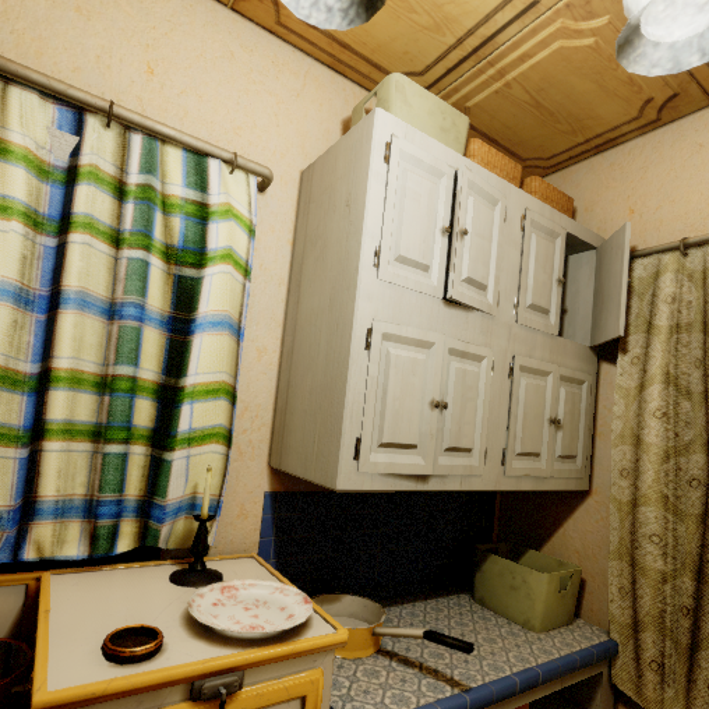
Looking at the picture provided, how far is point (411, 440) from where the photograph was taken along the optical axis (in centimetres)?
133

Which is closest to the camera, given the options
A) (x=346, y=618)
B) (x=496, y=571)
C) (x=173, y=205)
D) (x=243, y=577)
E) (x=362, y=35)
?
(x=243, y=577)

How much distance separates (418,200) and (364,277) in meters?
0.33

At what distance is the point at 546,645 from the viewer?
5.11ft

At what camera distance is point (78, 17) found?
1372 millimetres

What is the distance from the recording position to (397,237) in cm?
139

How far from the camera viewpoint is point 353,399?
4.13ft

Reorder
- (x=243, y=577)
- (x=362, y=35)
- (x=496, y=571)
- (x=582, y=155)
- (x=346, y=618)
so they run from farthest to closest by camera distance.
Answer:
1. (x=582, y=155)
2. (x=496, y=571)
3. (x=362, y=35)
4. (x=346, y=618)
5. (x=243, y=577)

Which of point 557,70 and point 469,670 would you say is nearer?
point 469,670

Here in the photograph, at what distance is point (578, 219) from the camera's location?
7.37 ft

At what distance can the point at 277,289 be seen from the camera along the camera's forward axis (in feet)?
5.47

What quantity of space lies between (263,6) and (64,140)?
0.84 m

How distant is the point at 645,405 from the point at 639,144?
3.86 ft

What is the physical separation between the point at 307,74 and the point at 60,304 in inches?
49.9

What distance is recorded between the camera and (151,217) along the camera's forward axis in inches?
53.5

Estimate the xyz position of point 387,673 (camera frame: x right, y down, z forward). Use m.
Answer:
(0.10, 0.96, 1.27)

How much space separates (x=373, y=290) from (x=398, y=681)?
1139 millimetres

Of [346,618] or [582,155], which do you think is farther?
[582,155]

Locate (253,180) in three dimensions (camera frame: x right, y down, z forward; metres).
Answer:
(-0.34, -0.58, 1.55)

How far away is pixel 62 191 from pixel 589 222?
2148mm

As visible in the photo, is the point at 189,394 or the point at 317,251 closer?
the point at 189,394

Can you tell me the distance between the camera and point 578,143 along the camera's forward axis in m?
2.16

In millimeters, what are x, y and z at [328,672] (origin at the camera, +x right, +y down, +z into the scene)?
(-61, 740, 983)
